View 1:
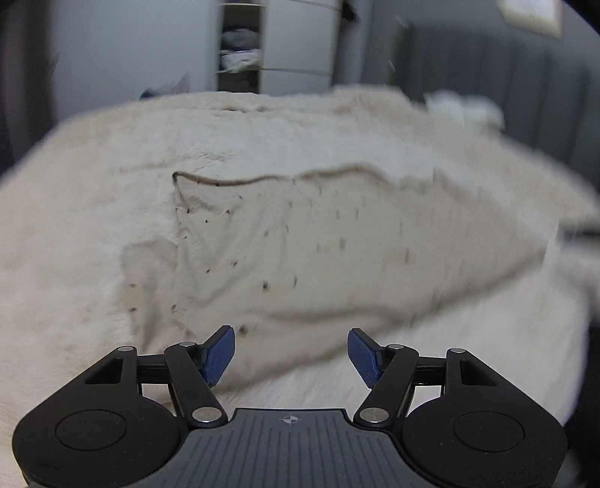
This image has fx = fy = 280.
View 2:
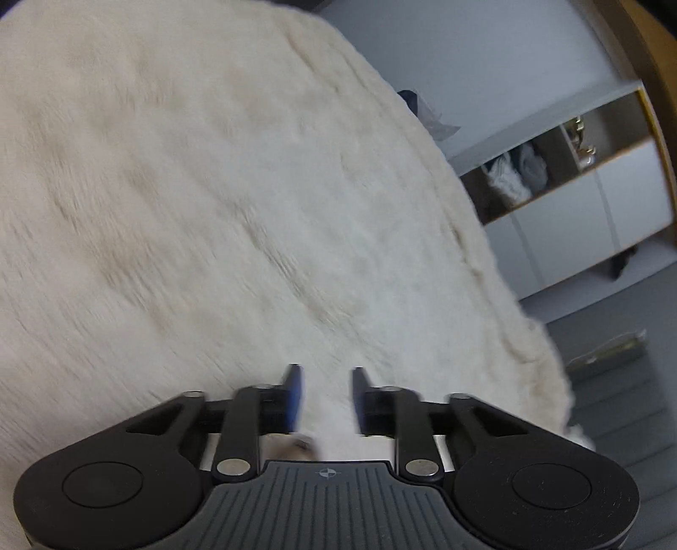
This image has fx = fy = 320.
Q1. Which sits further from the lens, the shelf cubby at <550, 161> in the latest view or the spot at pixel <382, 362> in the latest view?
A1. the shelf cubby at <550, 161> in the latest view

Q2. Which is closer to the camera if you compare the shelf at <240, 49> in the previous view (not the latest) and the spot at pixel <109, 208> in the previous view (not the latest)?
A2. the spot at pixel <109, 208> in the previous view (not the latest)

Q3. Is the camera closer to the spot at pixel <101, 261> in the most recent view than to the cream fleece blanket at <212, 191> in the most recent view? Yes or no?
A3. yes

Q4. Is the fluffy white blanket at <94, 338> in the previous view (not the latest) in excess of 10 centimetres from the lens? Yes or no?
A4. yes

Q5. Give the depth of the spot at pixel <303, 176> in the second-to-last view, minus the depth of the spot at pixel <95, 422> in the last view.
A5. 33.8 centimetres

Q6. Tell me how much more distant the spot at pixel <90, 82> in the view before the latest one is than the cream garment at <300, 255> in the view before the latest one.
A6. 125.0 centimetres

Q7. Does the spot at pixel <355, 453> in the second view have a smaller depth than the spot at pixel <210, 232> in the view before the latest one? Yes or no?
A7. yes

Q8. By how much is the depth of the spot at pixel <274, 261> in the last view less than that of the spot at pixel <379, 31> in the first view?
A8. 123.9 centimetres

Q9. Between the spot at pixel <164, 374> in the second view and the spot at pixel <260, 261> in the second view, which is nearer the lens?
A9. the spot at pixel <164, 374> in the second view

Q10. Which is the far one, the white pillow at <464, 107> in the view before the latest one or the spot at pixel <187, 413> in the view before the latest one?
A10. the white pillow at <464, 107> in the view before the latest one

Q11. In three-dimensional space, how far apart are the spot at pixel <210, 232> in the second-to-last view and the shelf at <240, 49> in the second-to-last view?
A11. 216.4 centimetres

